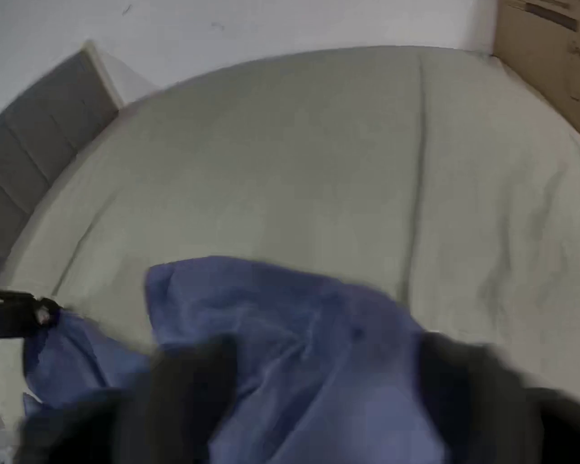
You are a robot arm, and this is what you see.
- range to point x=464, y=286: 18 cm
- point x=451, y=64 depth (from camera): 47 cm
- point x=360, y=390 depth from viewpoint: 16 cm
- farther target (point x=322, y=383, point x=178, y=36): point x=178, y=36
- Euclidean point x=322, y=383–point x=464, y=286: 14 cm
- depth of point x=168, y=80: 85 cm
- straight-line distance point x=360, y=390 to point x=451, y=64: 71 cm
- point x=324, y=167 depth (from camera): 31 cm
